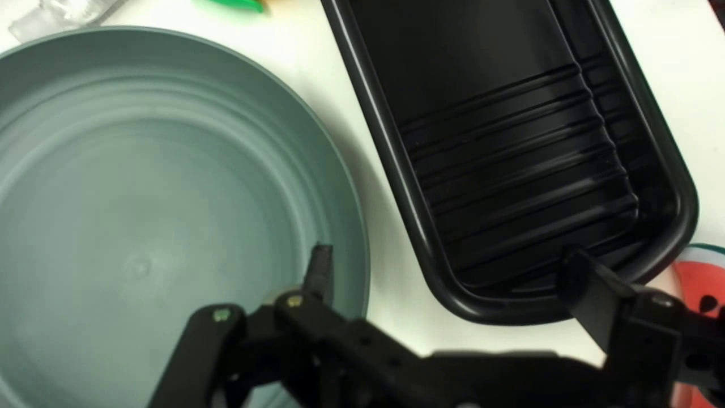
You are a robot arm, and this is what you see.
The actual distance between the spot at pixel (21, 347) and the spot at pixel (536, 199) is close to 29cm.
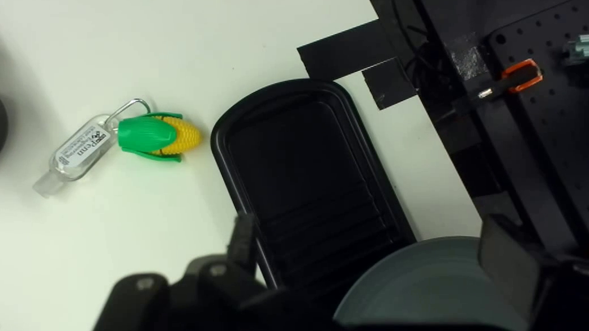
The actual distance between the spot at pixel (127, 160) and the spot at pixel (121, 265) is close to 10cm.
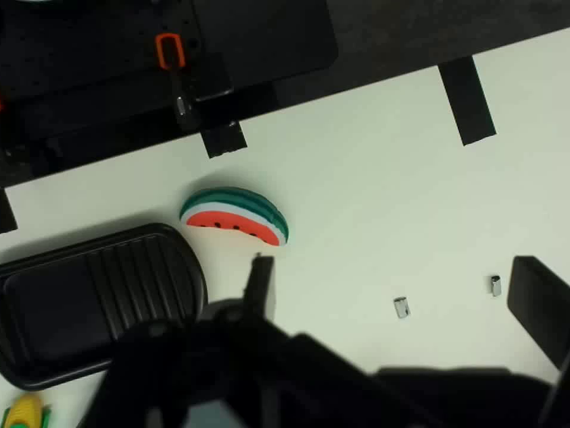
The actual distance between the spot at pixel (83, 386) and the spot at pixel (128, 198) is close to 24cm.
